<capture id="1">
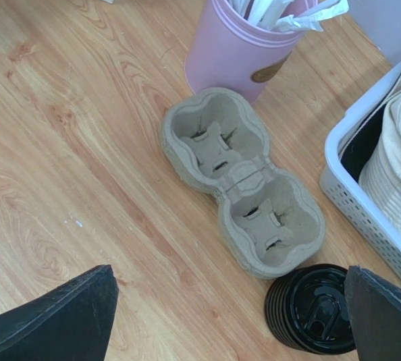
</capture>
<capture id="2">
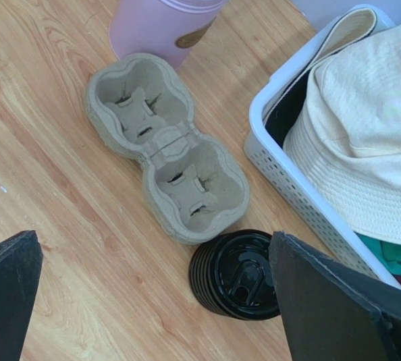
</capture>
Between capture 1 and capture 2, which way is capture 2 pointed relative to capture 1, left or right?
right
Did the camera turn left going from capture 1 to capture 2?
no
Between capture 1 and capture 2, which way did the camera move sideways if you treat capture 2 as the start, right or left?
left
